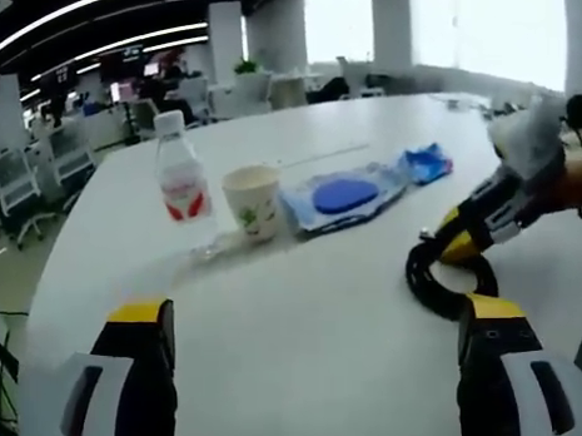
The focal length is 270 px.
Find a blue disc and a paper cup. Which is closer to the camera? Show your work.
Blue disc: at (341, 196), depth ≈ 39.8 cm
Paper cup: at (258, 192), depth ≈ 29.4 cm
Depths: 29.4 < 39.8
Closer to the camera: paper cup
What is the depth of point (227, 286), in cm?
26.5
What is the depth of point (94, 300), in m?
0.227
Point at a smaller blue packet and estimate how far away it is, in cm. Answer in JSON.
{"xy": [427, 164], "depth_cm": 48.5}
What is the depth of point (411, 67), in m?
2.613
